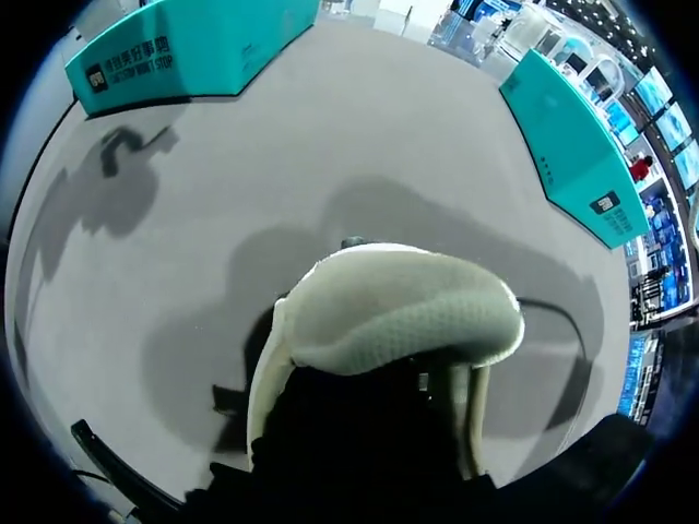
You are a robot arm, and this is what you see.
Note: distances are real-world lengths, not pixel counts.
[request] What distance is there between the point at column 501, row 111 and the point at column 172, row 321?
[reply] 51.0 cm
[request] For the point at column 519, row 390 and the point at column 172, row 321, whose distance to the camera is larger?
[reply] The point at column 519, row 390
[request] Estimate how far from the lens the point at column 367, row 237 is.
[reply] 16.3 cm
